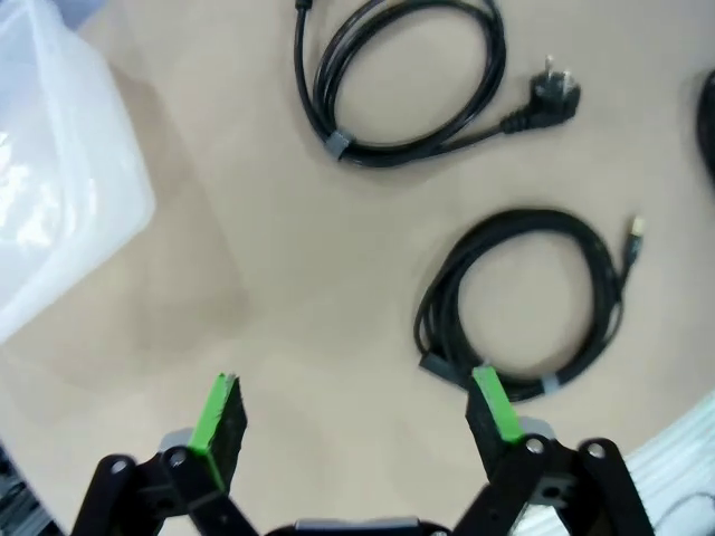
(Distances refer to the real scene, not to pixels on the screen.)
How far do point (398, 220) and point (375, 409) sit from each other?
0.141m

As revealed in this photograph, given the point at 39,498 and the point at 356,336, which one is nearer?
the point at 356,336

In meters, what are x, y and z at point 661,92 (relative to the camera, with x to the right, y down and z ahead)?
(0.251, -0.150, 0.240)

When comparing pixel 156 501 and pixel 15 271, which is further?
pixel 15 271

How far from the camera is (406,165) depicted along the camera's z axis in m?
0.267

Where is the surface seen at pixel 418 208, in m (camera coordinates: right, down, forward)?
(0.042, -0.045, 0.270)

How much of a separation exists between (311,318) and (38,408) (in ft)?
1.099

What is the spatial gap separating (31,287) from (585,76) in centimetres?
39.7

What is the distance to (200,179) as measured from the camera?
0.911 feet

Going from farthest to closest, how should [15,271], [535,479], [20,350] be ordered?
[20,350] > [15,271] > [535,479]

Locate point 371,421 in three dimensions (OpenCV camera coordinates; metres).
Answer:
(0.012, 0.112, 0.297)

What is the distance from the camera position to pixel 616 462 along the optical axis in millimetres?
82

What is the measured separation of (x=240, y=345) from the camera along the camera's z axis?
29.4 cm

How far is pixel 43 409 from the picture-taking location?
12.81 inches

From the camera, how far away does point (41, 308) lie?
11.70 inches

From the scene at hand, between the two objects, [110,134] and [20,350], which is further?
[20,350]

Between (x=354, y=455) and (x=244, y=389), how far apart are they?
102mm

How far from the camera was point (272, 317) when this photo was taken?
0.289 m

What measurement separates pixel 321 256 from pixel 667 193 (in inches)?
11.05

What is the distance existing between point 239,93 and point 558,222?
24.2cm

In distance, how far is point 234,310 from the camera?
291 mm

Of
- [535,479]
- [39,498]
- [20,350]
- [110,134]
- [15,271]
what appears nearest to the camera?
[535,479]

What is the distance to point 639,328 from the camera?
10.68 inches
